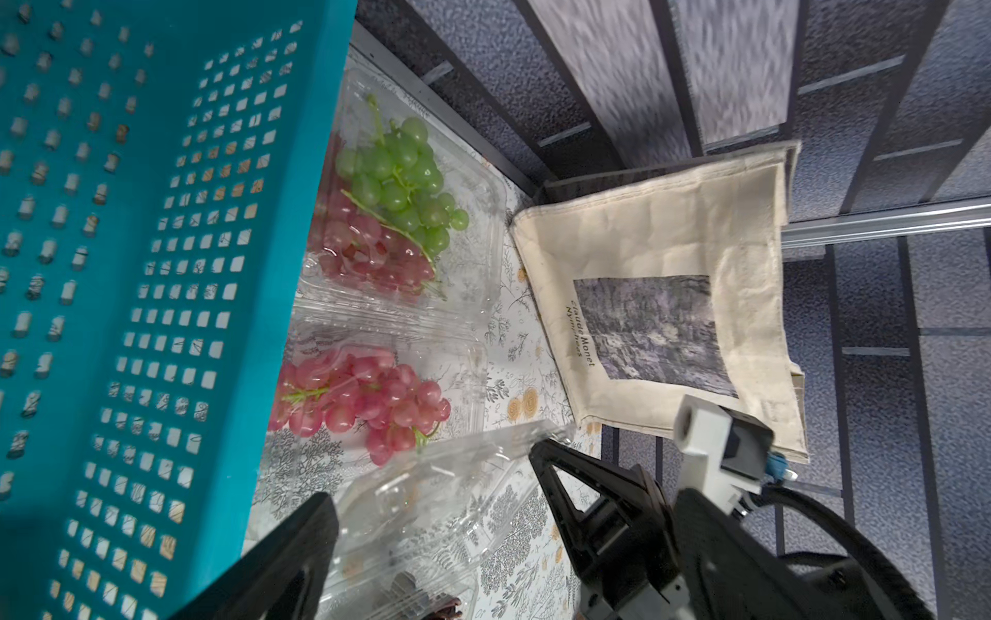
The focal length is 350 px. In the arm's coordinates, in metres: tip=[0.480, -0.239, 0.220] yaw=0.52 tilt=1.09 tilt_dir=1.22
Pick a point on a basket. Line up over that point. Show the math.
Basket: pixel (166, 106)
Where the gripper would land: (229, 428)
Gap right in the image ≈ -0.045 m
Gap up in the image ≈ 0.164 m
Image right, in the arm's axes = (cos(yaw), sin(yaw)) = (cos(0.52), sin(0.52)) = (0.868, 0.497)
Image up, in the arm's axes = (-sin(yaw), cos(yaw)) = (-0.497, 0.868)
Move = gap right × image right + gap up × image up = -0.045 × (0.868, 0.497) + 0.164 × (-0.497, 0.868) = (-0.121, 0.120) m
Target = tip + move = (0.480, -0.239) + (-0.121, 0.120) = (0.359, -0.119) m
Distance to move = √((-0.121)² + 0.120²) = 0.170 m
Already lined up (within 0.02 m)? 0.170 ≥ 0.02, so no
